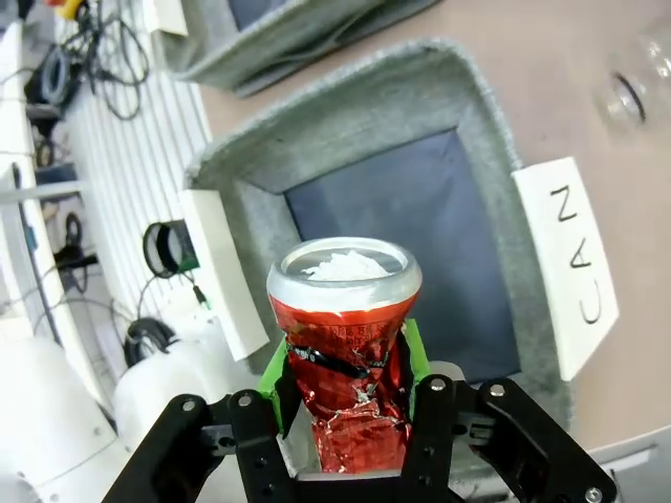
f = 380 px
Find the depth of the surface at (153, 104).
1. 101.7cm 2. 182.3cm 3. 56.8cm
3
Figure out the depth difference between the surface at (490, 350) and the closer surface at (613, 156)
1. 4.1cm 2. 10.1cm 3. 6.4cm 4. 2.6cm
3
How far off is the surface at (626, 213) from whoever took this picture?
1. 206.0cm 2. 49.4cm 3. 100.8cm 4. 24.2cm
4
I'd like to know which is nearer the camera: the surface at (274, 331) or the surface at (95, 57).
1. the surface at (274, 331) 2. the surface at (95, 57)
1
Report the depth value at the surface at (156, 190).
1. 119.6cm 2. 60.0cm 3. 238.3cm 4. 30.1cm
2
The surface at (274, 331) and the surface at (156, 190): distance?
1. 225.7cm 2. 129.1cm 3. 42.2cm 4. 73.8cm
3
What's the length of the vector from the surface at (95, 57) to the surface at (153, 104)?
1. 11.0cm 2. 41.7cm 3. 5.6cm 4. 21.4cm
4
